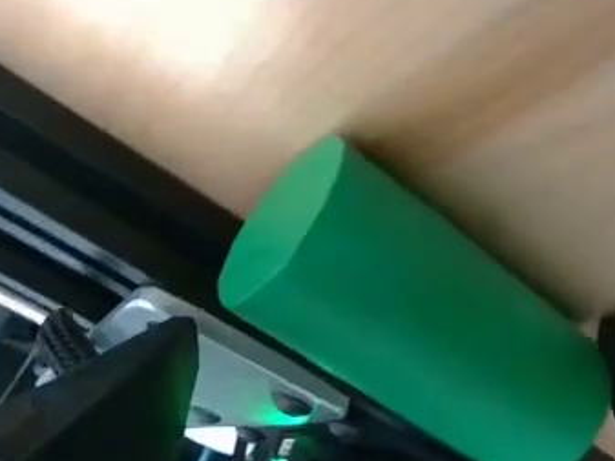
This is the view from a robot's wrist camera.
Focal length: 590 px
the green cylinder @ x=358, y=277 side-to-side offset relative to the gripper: 0.3 in left
